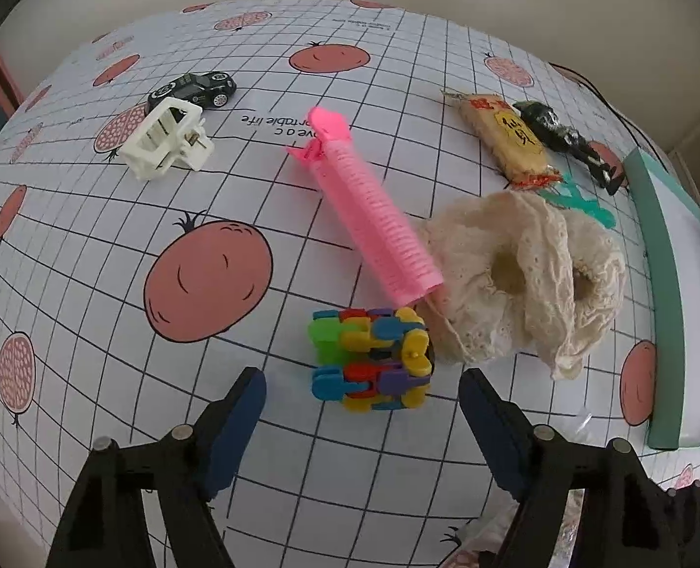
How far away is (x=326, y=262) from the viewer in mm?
144

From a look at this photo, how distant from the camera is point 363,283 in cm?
14.1

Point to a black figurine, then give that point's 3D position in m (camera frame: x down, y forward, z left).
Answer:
(567, 145), at (-0.106, 0.165, -0.162)

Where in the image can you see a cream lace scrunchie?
(523, 270)

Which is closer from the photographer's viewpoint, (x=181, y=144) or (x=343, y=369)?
(x=343, y=369)

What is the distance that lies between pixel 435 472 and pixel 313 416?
6.2 cm

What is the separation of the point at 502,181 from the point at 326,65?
0.561ft

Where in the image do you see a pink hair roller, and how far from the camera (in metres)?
(369,211), 0.123 metres

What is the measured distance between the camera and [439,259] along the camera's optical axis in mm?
129

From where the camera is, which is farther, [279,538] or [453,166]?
[453,166]

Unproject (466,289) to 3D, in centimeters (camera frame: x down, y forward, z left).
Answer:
(0.2, 11.9, -4.8)

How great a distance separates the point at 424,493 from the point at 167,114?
0.254 m

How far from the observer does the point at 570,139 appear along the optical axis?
0.536 feet

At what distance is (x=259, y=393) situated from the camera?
4.01 inches

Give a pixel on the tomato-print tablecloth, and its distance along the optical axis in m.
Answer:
(117, 260), 0.136 m

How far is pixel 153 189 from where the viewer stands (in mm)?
154

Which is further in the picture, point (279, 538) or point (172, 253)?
point (172, 253)

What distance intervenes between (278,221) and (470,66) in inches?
10.24

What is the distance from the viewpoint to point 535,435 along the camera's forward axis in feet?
0.210

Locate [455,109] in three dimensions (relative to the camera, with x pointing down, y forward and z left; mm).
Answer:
(-137, 196, -80)

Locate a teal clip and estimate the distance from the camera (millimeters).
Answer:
[579,202], 158 millimeters

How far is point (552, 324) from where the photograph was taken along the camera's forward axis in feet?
0.328

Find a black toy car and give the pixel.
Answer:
(193, 90)
